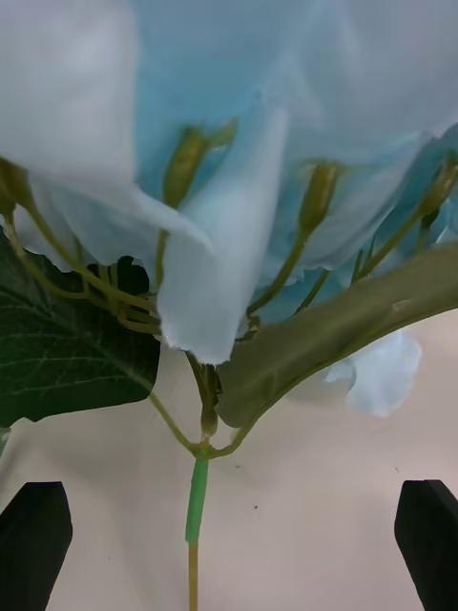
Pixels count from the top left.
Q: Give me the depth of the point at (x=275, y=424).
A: 15.1 centimeters.
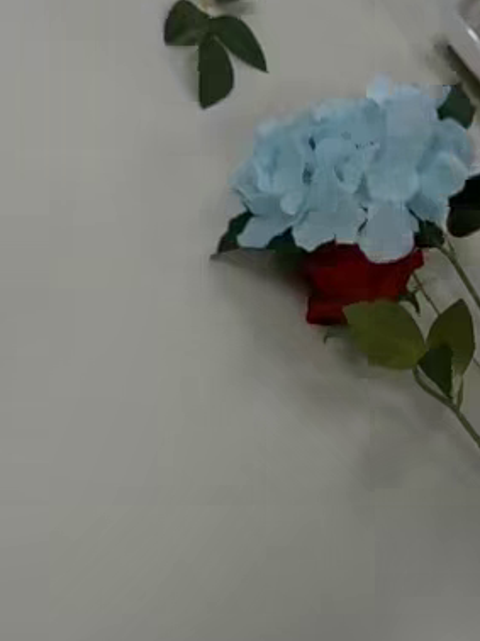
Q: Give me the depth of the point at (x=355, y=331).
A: 43.8 centimeters.
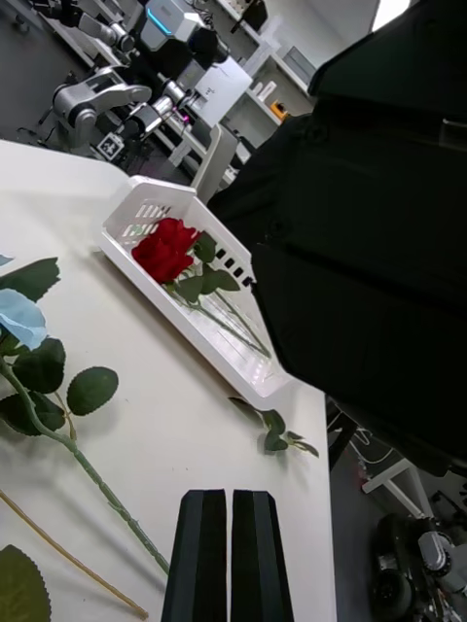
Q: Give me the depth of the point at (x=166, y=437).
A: 39.1 centimeters.
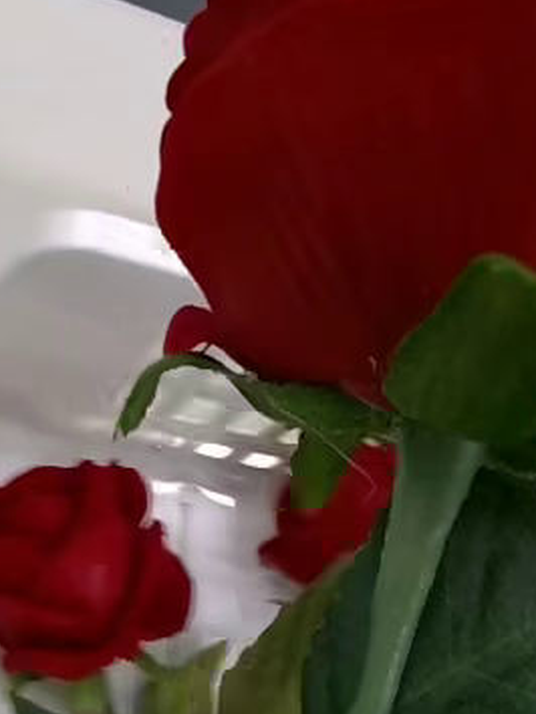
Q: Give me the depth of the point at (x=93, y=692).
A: 28.7 centimeters.
